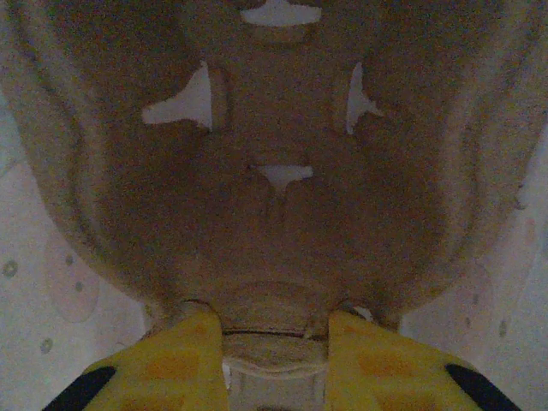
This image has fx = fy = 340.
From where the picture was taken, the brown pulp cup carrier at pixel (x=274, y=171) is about 10.8 cm away.
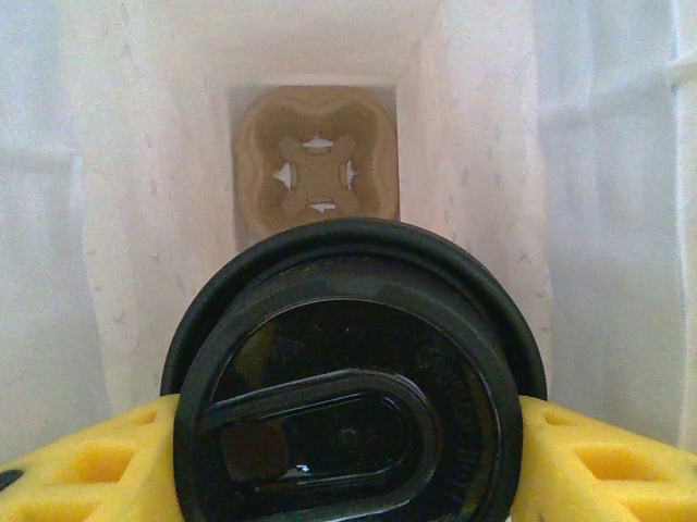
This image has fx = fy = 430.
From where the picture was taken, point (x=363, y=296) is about 7.5 cm away.
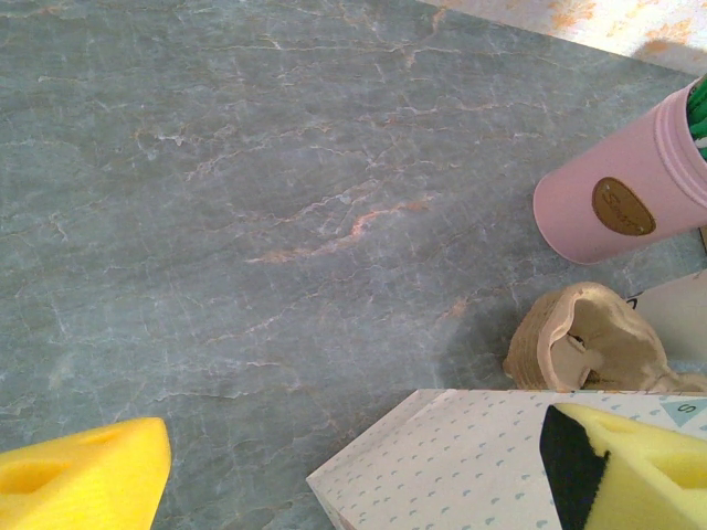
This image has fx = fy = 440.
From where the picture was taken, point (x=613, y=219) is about 36.3 cm away.
